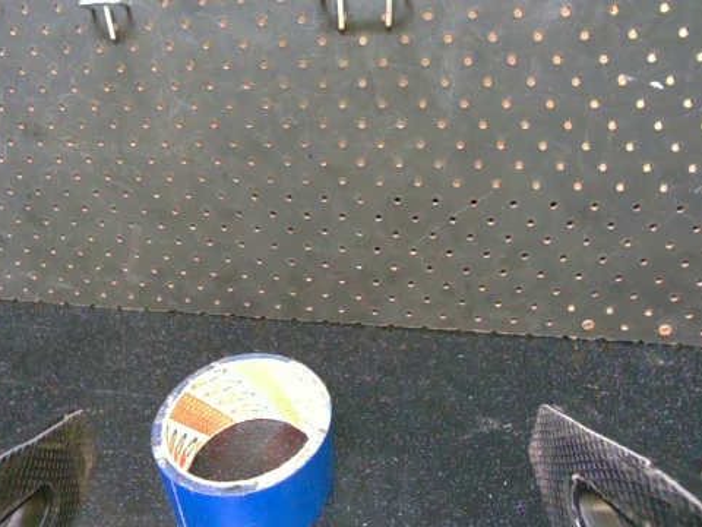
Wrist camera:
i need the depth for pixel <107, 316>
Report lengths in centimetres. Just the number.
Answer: 39.4
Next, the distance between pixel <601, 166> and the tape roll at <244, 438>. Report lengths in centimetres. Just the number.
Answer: 28.1
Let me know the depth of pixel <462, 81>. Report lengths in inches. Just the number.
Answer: 11.9
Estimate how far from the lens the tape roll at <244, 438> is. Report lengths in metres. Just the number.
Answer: 0.287
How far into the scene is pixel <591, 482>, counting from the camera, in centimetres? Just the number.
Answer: 8.2
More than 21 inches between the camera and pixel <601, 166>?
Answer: no
